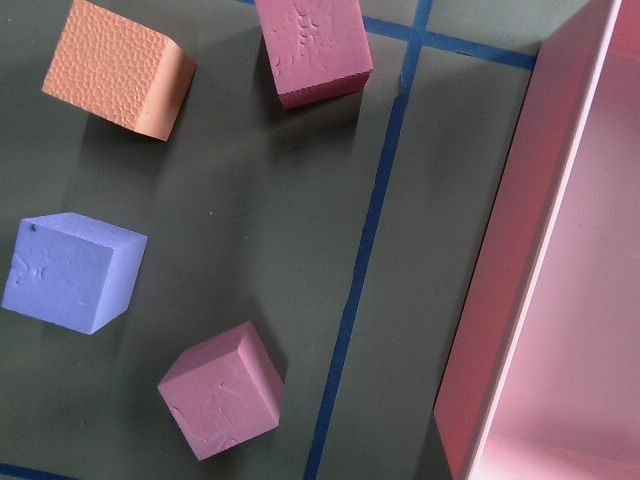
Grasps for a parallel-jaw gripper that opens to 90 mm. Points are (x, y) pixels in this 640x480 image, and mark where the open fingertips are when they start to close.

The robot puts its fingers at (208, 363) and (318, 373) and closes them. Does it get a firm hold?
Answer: No

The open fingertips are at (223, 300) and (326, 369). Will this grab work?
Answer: No

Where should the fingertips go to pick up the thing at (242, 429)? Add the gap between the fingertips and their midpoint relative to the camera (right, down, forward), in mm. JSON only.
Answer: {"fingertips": [[189, 340], [285, 416]], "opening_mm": 89, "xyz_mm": [-60, 101, 334]}

